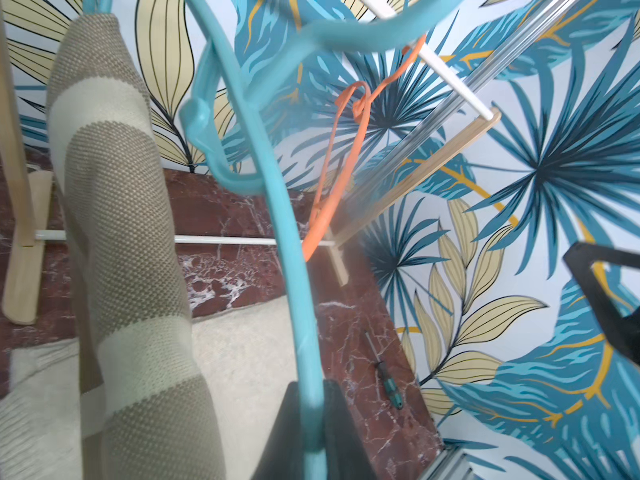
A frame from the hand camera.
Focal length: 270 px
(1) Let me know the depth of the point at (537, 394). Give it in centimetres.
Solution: 59.9 centimetres
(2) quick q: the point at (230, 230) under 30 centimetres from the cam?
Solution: No
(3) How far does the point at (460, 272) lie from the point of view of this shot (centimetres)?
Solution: 71.1 centimetres
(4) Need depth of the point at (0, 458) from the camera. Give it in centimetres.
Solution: 26.4 centimetres
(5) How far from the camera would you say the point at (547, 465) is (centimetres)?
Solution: 58.9 centimetres
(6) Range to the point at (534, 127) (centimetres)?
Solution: 60.5 centimetres
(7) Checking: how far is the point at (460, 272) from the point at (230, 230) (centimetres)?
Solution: 58.4 centimetres
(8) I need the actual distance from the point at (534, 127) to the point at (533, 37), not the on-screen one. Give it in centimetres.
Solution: 18.4 centimetres
